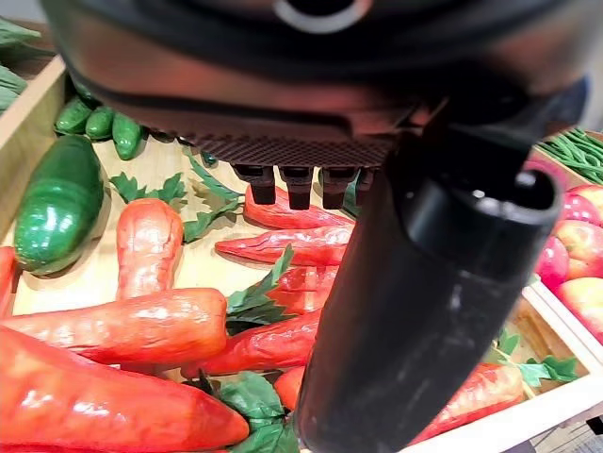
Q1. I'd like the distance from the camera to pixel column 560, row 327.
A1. 8.4 in

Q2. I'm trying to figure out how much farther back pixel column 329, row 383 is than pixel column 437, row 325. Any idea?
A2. 0.8 in

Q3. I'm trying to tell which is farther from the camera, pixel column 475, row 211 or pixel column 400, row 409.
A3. pixel column 400, row 409

